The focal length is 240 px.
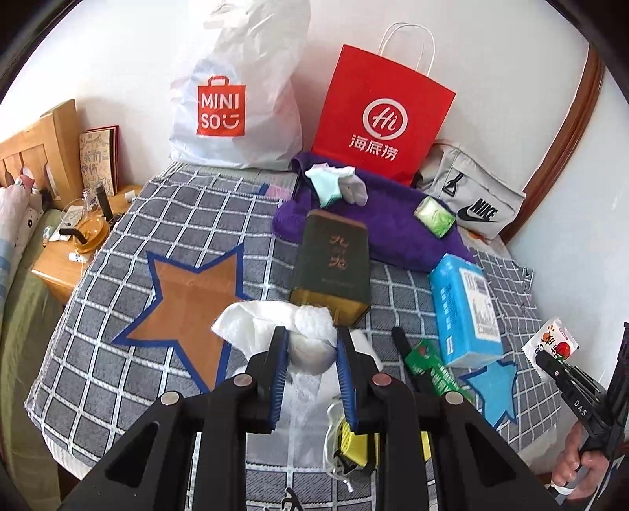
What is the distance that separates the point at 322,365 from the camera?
11.5cm

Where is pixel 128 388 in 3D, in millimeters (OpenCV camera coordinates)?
(-174, 110, 162)

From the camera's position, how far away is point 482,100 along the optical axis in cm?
36.8

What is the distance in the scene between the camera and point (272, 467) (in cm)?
16.4

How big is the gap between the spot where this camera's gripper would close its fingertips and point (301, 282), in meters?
0.096

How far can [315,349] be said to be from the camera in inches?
4.52

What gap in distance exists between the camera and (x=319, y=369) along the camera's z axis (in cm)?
11.6

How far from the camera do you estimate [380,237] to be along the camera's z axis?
37.2 cm

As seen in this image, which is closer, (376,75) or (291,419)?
(291,419)

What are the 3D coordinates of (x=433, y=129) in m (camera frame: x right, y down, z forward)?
(0.238, -0.278, 0.363)

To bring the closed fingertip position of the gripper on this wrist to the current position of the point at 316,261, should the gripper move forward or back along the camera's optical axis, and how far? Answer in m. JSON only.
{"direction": "forward", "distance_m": 0.109}

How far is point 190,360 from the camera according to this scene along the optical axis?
203 mm

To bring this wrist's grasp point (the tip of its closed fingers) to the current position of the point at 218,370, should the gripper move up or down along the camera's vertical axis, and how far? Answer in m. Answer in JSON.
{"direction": "down", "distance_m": 0.058}

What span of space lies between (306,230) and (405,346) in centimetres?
18.6

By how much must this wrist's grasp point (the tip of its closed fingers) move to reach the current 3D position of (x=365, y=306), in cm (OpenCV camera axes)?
(5.3, -0.3, 9.8)

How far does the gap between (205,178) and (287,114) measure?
0.576ft

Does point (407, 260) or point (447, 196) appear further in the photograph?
point (447, 196)

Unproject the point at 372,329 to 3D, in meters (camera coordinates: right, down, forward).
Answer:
(0.073, 0.068, 0.278)

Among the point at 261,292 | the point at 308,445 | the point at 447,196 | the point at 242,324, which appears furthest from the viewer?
the point at 447,196

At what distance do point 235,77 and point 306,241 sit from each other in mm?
263

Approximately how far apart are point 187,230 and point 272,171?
0.691 feet

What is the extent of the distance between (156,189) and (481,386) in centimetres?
59.0

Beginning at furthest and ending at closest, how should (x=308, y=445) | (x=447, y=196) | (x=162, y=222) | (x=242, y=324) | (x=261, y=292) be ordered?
(x=447, y=196), (x=162, y=222), (x=261, y=292), (x=308, y=445), (x=242, y=324)

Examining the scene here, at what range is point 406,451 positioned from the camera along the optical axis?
45 millimetres

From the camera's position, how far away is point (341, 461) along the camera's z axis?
179 mm

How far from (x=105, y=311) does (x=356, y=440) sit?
0.939 ft

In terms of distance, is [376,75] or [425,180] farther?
[425,180]
